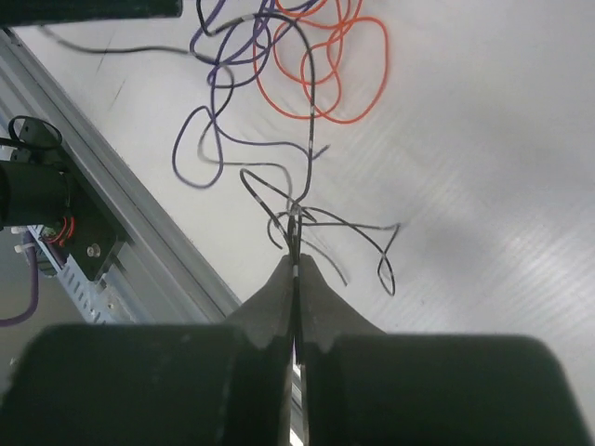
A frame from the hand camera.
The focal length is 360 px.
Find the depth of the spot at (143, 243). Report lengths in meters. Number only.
0.340

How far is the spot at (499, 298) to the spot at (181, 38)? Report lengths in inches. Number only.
12.2

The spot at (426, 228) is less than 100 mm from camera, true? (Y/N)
N.

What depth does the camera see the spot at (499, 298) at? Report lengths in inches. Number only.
8.3

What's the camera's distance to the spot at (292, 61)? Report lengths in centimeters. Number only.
26.4

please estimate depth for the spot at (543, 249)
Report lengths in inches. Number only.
7.9

